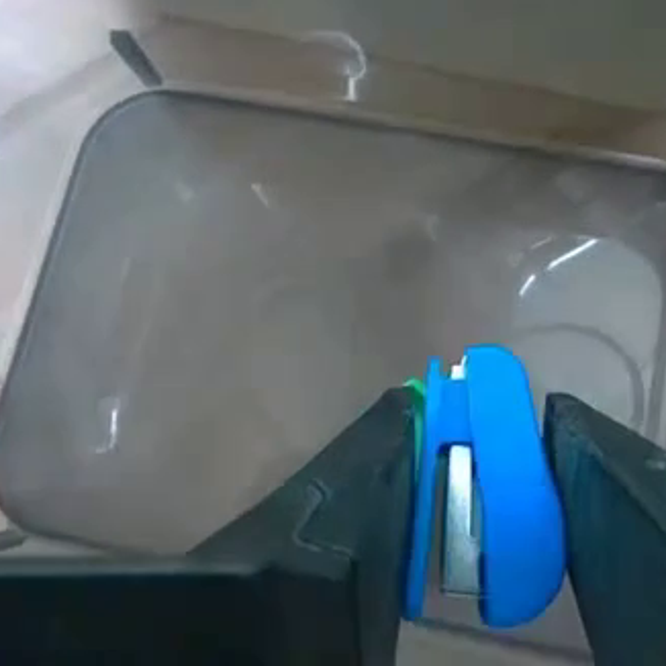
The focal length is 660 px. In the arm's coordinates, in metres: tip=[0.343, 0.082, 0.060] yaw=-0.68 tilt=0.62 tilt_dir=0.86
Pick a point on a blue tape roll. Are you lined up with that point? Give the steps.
Blue tape roll: at (491, 483)
Going straight down, the gripper lands at: (481, 420)
Error right in the image ≈ 0.000 m
Error up in the image ≈ -0.011 m
Image right, in the arm's axes = (cos(yaw), sin(yaw)) = (cos(-0.68), sin(-0.68)) = (0.778, -0.629)
Image up, in the arm's axes = (-sin(yaw), cos(yaw)) = (0.629, 0.778)
Move = error right × image right + error up × image up = 0.000 × (0.778, -0.629) + (-0.011) × (0.629, 0.778) = (-0.007, -0.009) m
Target = tip + move = (0.343, 0.082) + (-0.007, -0.009) = (0.336, 0.073) m
Length of the move = √((-0.007)² + (-0.009)²) = 0.011 m
Lined up (within 0.02 m)? 0.011 < 0.02, so yes
